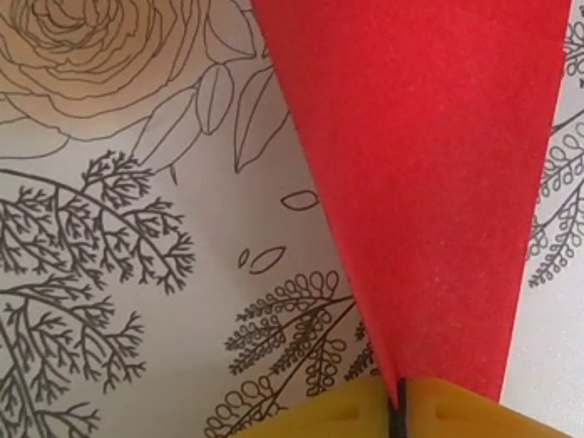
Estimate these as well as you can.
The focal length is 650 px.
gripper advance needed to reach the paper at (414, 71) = 2.6 cm
